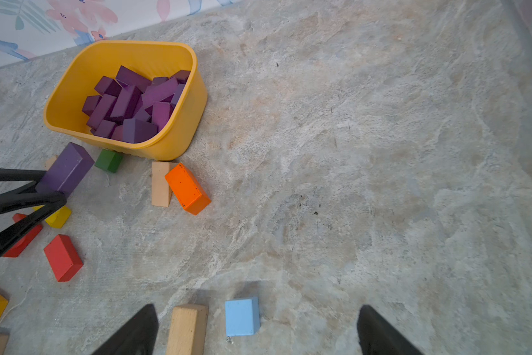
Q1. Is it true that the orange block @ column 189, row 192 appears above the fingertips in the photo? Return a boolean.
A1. True.

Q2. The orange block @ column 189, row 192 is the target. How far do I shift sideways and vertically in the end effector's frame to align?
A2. It's 10.2 cm left and 4.5 cm down in the gripper's frame.

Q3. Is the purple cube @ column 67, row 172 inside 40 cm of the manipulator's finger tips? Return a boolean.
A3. True

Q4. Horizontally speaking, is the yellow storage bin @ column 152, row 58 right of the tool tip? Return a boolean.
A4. False

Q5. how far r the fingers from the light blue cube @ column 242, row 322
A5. 16.6 cm, roughly.

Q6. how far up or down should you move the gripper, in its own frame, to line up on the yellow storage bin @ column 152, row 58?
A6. It's 11.4 cm up.

